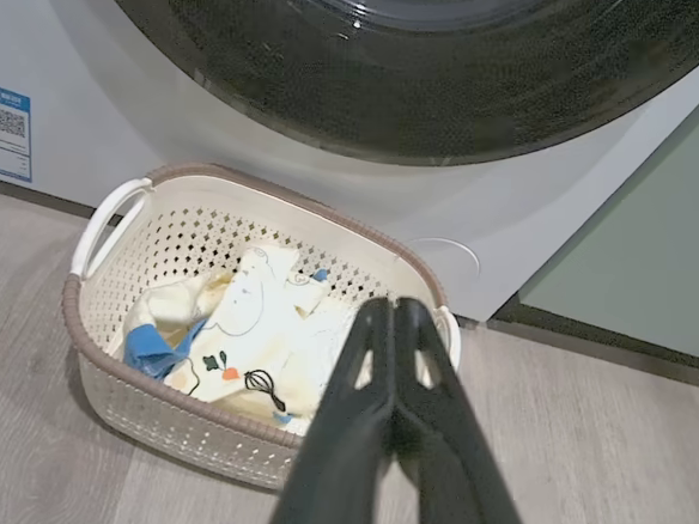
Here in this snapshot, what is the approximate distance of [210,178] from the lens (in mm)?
547

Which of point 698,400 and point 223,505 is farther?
point 698,400

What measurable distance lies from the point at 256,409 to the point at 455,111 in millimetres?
280

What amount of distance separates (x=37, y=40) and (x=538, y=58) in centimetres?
39.3

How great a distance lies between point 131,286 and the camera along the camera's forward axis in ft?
1.746

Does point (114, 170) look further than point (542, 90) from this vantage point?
Yes

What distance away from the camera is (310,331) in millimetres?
519

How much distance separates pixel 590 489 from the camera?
0.670 meters

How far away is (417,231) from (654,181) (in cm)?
23.2

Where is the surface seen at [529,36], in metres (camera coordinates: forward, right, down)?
(0.410, 0.130, -0.163)

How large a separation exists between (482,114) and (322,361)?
244 millimetres

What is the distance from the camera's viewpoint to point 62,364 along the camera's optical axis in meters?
0.549

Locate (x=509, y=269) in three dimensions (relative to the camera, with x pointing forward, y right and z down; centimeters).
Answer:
(64.4, 17.6, 0.9)

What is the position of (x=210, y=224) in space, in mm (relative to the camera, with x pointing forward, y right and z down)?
(576, -133, -36)

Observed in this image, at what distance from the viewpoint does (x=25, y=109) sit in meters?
0.537

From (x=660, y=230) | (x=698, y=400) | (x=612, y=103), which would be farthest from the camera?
(x=698, y=400)

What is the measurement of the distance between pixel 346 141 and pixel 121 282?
22.2cm

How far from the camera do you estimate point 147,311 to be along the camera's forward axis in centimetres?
43.5

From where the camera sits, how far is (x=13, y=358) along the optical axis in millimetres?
539

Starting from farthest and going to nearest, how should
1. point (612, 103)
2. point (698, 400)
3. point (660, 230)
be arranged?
1. point (698, 400)
2. point (660, 230)
3. point (612, 103)

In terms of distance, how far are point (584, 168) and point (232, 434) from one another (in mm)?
372

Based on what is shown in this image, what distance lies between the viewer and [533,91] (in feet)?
1.404

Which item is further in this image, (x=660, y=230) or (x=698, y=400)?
(x=698, y=400)
